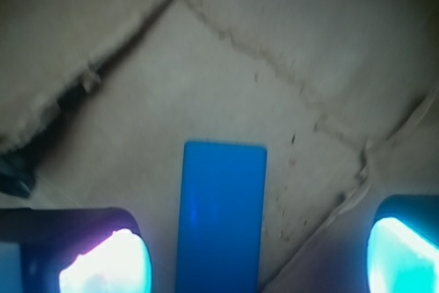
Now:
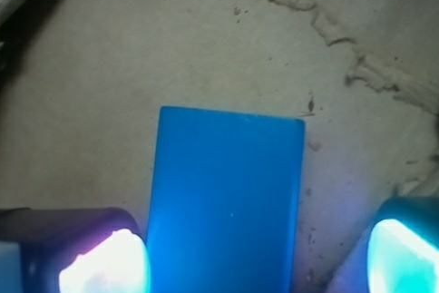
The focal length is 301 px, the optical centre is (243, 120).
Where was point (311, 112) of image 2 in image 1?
[292, 144]
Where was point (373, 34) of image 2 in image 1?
[333, 103]
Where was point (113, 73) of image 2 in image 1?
[172, 104]
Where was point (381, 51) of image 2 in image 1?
[336, 113]
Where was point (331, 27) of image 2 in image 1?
[311, 95]
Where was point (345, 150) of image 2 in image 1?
[309, 168]
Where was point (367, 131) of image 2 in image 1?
[322, 159]
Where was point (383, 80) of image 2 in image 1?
[335, 130]
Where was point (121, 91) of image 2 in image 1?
[177, 116]
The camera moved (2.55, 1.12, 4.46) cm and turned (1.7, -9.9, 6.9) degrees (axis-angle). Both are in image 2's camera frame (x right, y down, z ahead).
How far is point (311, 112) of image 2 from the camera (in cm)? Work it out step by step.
Match in image 1: (292, 144)
Lens distortion: small
Corrected for the turn = (292, 144) rotated by (-1.7, 9.9, -6.9) degrees = (351, 145)
Disparity in x = 351 - 311 = 40 px
Pixels from centre = 351 - 243 = 108 px
Depth = (focal length * move right - pixels from centre * move ahead) / disparity = (301 * 2.55 - 108 * 4.46) / 40 = (767.55 - 481.68) / 40 = 285.87 / 40 = 7.1 cm
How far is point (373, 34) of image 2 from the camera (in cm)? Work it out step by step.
Match in image 1: (333, 103)
Lens distortion: small
Corrected for the turn = (333, 103) rotated by (-1.7, 9.9, -6.9) degrees = (391, 96)
Disparity in y = 96 - 34 = 62 px
Pixels from centre = 96 - 120 = -24 px
Depth = (focal length * move down - pixels from centre * move ahead) / disparity = (301 * 1.12 - (-24) * 4.46) / 62 = (337.12 - (-107.04)) / 62 = 444.16 / 62 = 7.2 cm
